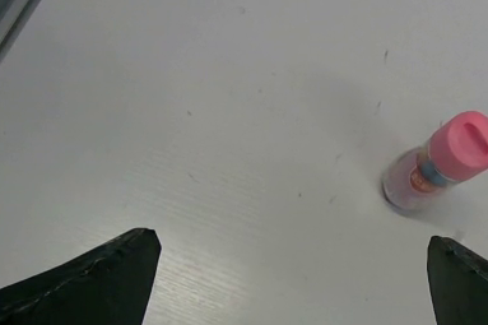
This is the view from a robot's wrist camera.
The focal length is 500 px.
[request] Along the gripper's pointing direction, would the pink-capped bottle seen at [444, 158] lie beyond a 20 centimetres advance?
[reply] No
[request] Is the pink-capped bottle seen at [444, 158] on the gripper's right or left side?
[reply] Right
